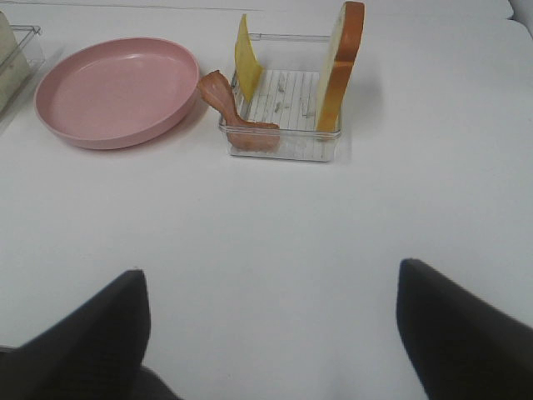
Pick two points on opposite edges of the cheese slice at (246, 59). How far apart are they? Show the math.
Physical size ~ 8.7 cm
Edge pixels: (239, 25), (254, 93)
Apparent size = sqrt((254 - 239)**2 + (93 - 25)**2) = 70 px
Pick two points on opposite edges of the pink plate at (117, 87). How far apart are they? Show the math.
Physical size ~ 19.9 cm
Edge pixels: (37, 114), (199, 73)
Apparent size = sqrt((199 - 37)**2 + (114 - 73)**2) = 167 px
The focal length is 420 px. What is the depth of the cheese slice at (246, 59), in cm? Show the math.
Distance = focal length * physical size / apparent size = 420 * 8.7 / 70 = 52.2 cm
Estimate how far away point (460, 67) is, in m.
0.570
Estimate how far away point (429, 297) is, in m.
0.107
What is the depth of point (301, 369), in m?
0.330
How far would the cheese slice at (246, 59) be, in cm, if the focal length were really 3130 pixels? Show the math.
Distance = focal length * physical size / apparent size = 3130 * 8.7 / 70 = 389.0 cm
